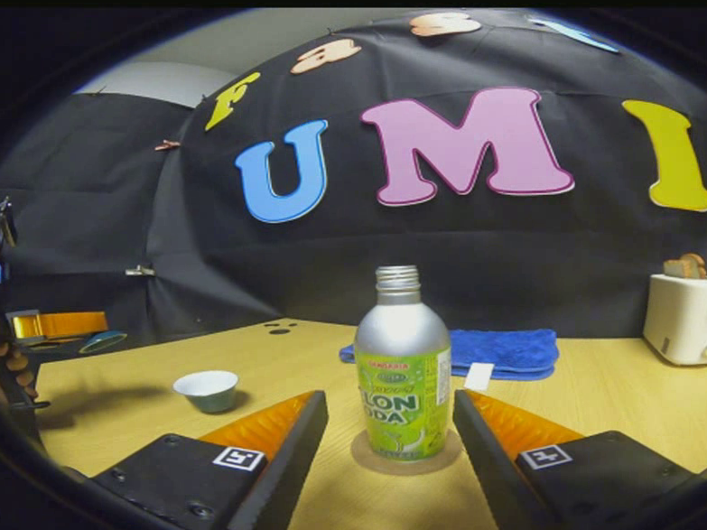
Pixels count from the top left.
Guess how far the spot at <322, 317> is from the lens. Give it in centimeters. 71.8
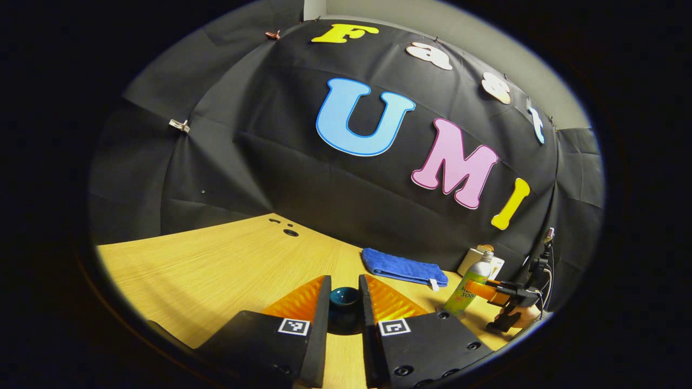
Guess how far the spot at <428, 175> is from the lens. Give it in centimeters. 61.3
